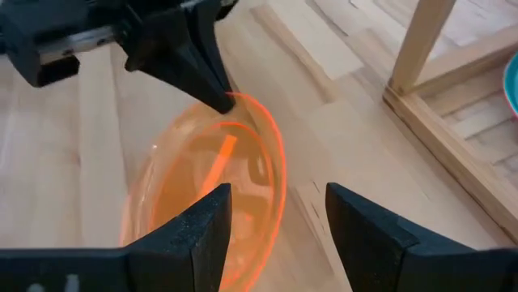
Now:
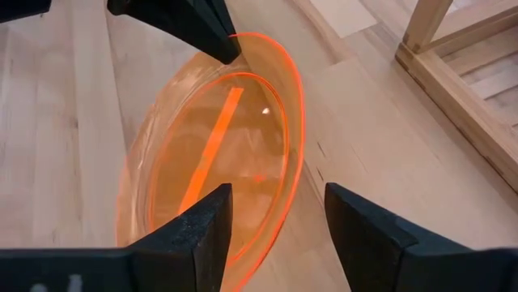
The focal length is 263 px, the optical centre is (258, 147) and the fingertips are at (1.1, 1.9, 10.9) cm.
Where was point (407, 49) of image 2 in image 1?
[392, 91]
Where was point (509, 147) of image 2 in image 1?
[489, 183]
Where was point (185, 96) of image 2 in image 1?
[184, 140]
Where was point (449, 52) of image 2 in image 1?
[431, 95]
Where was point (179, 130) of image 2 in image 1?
[177, 170]
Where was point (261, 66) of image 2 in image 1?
[252, 120]
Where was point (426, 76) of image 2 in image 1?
[411, 117]
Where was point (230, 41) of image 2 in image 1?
[226, 96]
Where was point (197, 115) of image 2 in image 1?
[195, 157]
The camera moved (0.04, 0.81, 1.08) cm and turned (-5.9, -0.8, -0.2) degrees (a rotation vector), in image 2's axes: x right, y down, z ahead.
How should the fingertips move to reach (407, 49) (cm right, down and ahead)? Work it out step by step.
In image 1: (392, 91)
Lens distortion: small, but the parallax is too slight for a reliable depth
Estimated depth ≈ 21.6 cm
Right of the camera ≈ 12.4 cm
Down from the camera ≈ -8.2 cm
Offset = (right, down, depth) - fingertips = (12.4, -8.2, 21.6) - (1.1, 1.9, 10.9) = (11.3, -10.1, 10.7) cm
Is that point where the fingertips would close? no
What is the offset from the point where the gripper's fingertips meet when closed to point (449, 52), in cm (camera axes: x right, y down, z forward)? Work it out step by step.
In image 1: (431, 95)
Lens distortion: small
With the camera's turn undone = (431, 95) rotated by (5.9, 0.8, 0.2) degrees = (441, 66)
Parallax in y = 66 - 52 = 14 px
Pixels from centre = 66 - 147 = -81 px
Depth = (focal length × move down - pixels from centre × move ahead) / parallax = (263 × 0.81 - (-81) × 1.08) / 14 = (213.03 - (-87.48)) / 14 = 300.51 / 14 = 21.5 cm
Right of the camera ≈ 15.9 cm
Down from the camera ≈ -7.9 cm
Offset = (right, down, depth) - fingertips = (15.9, -7.9, 21.5) - (1.1, 1.9, 10.9) = (14.8, -9.8, 10.6) cm
Is that point where the fingertips would close? no
